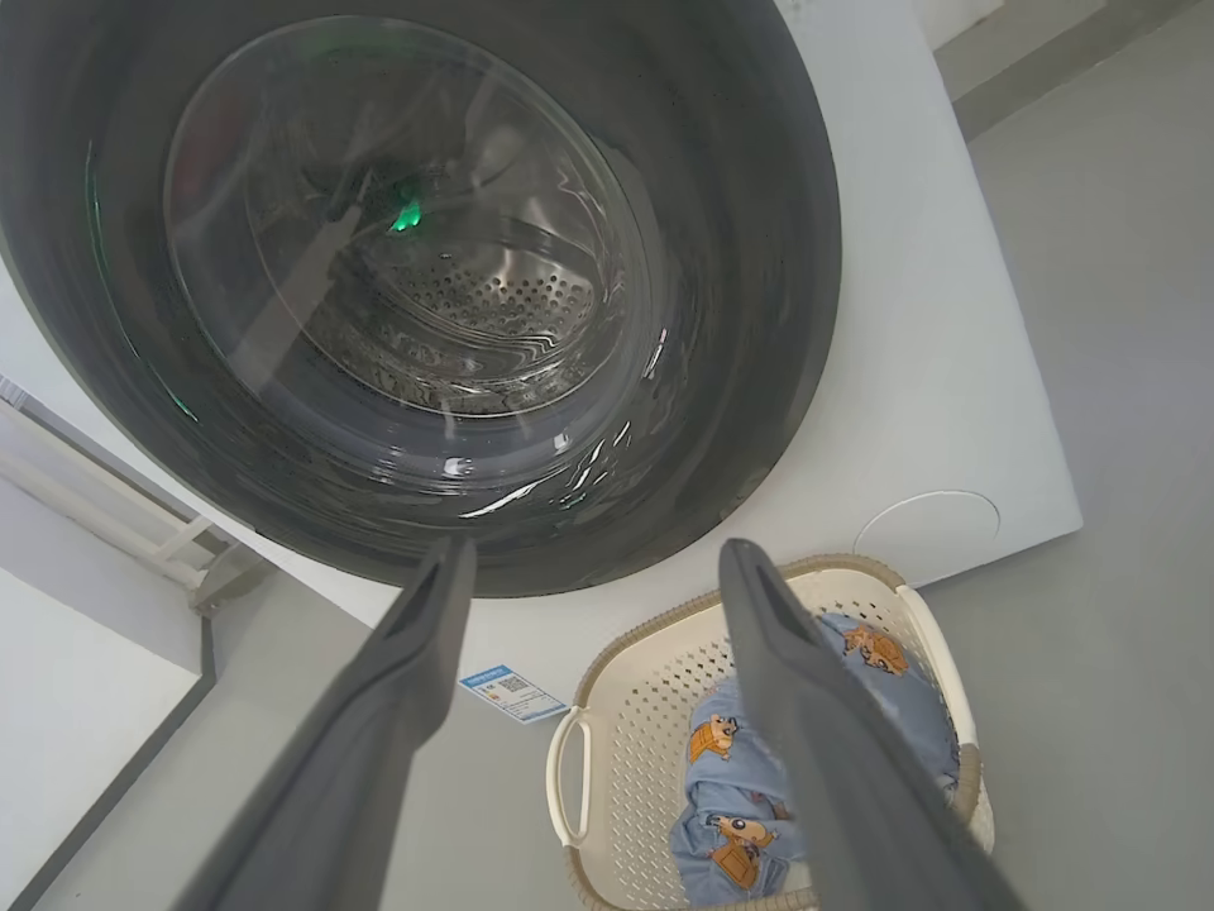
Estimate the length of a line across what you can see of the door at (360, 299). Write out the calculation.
True size ~ 47.0 cm
Edges: (25, 299), (837, 299)
Apparent size = 837 - 25 = 812 px
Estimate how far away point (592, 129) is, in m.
0.30
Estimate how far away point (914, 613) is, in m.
0.39
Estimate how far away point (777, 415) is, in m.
0.37
